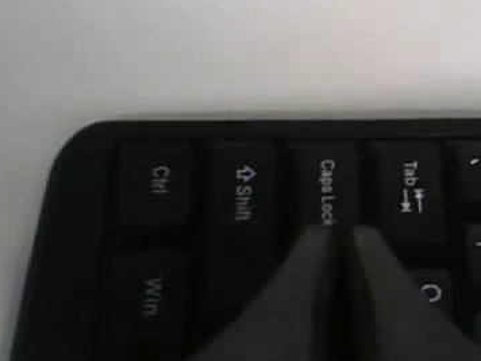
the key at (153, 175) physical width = 16 mm
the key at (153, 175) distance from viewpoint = 148 mm
